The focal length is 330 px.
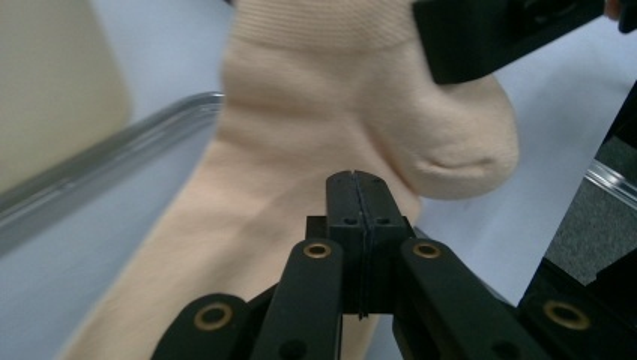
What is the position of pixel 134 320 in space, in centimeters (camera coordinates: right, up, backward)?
(-5.7, -4.3, -10.0)

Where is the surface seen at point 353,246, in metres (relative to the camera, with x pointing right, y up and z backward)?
(0.007, -0.013, -0.063)

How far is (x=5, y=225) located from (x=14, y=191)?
0.043 ft

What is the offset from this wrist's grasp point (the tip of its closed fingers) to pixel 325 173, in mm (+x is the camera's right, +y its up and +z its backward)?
(-7, 10, -1)

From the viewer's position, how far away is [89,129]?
0.437ft

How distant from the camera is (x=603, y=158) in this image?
1.016 meters

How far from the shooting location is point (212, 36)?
193mm

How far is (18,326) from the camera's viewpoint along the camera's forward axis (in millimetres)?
105

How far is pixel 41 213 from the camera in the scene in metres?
0.125

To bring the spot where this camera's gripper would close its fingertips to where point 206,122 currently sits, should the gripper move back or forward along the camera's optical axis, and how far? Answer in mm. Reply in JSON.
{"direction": "forward", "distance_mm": 42}

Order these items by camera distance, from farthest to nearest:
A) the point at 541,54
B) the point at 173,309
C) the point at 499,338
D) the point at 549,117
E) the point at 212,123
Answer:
1. the point at 541,54
2. the point at 549,117
3. the point at 212,123
4. the point at 173,309
5. the point at 499,338

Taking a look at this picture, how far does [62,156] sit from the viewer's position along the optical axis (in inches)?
5.18

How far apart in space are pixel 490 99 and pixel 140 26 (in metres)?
0.194

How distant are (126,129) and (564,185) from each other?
21.0 cm

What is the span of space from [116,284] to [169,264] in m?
0.018

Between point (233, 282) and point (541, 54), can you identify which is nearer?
point (233, 282)

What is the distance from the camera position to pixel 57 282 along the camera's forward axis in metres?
0.113

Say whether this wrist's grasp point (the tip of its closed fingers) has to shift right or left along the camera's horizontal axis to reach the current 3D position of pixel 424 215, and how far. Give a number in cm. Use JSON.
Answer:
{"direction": "right", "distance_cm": 3.7}

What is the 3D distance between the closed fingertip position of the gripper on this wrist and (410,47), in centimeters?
5.3

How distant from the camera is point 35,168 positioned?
0.126 metres

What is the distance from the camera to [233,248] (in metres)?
0.113

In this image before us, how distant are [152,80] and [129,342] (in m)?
0.127

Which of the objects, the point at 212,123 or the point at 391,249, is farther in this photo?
the point at 212,123

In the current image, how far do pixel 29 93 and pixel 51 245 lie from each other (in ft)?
0.177

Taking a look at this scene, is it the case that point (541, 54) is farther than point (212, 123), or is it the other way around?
point (541, 54)

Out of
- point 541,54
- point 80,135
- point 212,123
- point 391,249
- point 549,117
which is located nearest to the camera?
point 391,249

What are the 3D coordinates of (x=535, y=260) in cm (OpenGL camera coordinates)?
(9.1, -3.4, -13.6)
